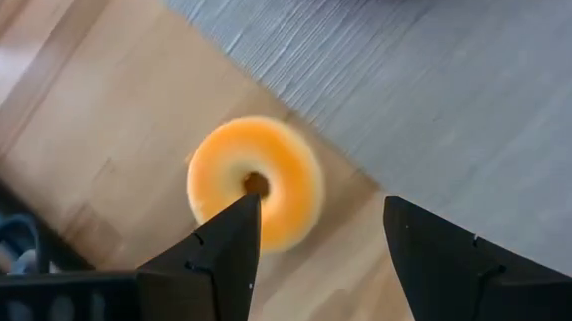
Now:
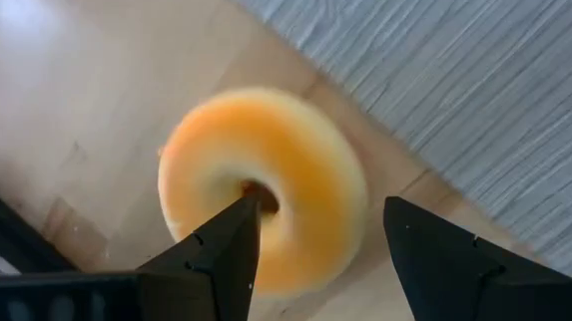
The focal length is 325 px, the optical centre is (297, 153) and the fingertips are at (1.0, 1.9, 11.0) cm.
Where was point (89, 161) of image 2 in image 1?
[117, 174]
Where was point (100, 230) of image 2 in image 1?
[116, 230]
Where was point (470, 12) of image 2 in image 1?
[376, 77]
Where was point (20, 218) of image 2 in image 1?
[44, 224]
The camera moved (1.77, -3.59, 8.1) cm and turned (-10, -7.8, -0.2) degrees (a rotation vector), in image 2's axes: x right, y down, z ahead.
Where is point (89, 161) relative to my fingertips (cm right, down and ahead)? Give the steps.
In image 1: (117, 174)
Lens distortion: small
With the camera's turn undone = (117, 174) rotated by (10, 7.8, 0.2) degrees = (171, 117)
Shift in x = 171 - 89 = 82 px
Pixels from centre = 171 - 297 = -126 px
Depth = (focal length * move right - pixels from centre * move ahead) / shift = (325 * 1.77 - (-126) * 8.1) / 82 = (575.25 - (-1020.6)) / 82 = 1595.85 / 82 = 19.5 cm
Right of the camera = (x - centre x) * depth / focal length = (89 - 297) * 19.5 / 325 = -12.5 cm
Down from the camera = (y - centre y) * depth / focal length = (161 - 153) * 19.5 / 325 = 0.5 cm
Offset = (right, down, depth) - fingertips = (-12.5, 0.5, 19.5) - (1.0, 1.9, 11.0) = (-13.5, -1.4, 8.5) cm
Between the fingers? no
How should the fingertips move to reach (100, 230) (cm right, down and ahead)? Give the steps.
In image 1: (116, 230)
Lens distortion: small
With the camera's turn undone = (116, 230) rotated by (10, 7.8, 0.2) degrees = (174, 168)
Shift in x = 174 - 100 = 74 px
Pixels from centre = 174 - 297 = -123 px
Depth = (focal length * move right - pixels from centre * move ahead) / shift = (325 * 1.77 - (-123) * 8.1) / 74 = (575.25 - (-996.3)) / 74 = 1571.55 / 74 = 21.2 cm
Right of the camera ≈ -13.0 cm
Down from the camera ≈ 5.1 cm
Offset = (right, down, depth) - fingertips = (-13.0, 5.1, 21.2) - (1.0, 1.9, 11.0) = (-14.0, 3.2, 10.2) cm
Between the fingers? no
